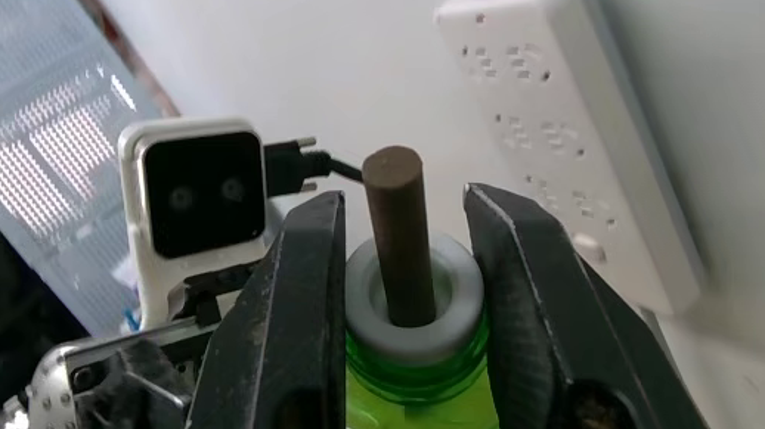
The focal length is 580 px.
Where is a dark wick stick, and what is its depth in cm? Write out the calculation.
Pixel: (398, 230)
Edge pixels: (389, 146), (407, 327)
Apparent span = sqrt((407 - 389)**2 + (327 - 146)**2) = 182 px
Real span ~ 2.6 cm
Depth = focal length * real span / apparent span = 580 * 2.6 / 182 = 8.3 cm
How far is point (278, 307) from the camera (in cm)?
6.8
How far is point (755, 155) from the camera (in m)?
0.22
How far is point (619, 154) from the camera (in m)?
0.24
